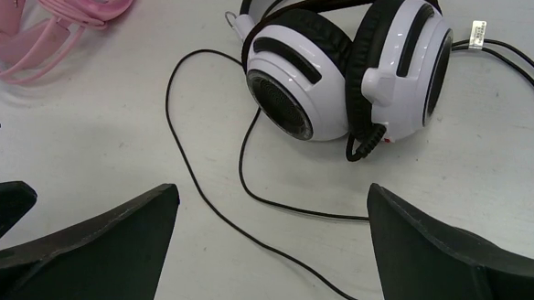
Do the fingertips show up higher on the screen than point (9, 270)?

Yes.

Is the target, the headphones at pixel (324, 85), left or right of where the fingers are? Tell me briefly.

Should be right.

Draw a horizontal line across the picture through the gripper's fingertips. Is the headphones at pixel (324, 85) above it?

Yes.

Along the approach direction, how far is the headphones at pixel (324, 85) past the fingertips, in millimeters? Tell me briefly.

96 mm in the pointing direction.

